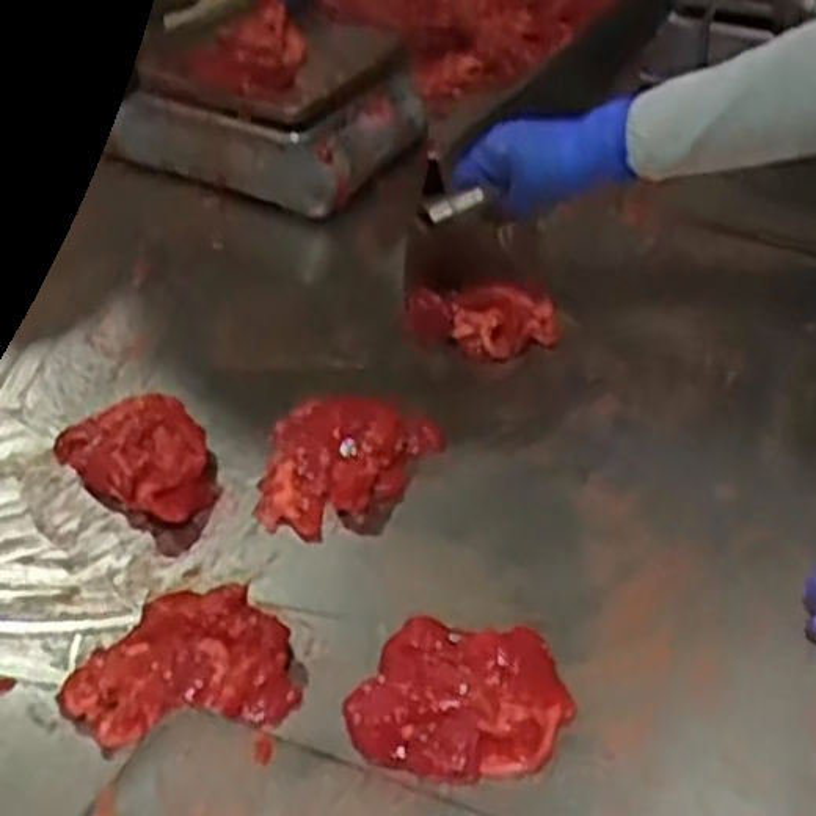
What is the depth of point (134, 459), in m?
0.75
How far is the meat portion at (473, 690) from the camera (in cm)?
60.8
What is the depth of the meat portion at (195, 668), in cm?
62.8
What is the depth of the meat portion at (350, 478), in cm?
76.6
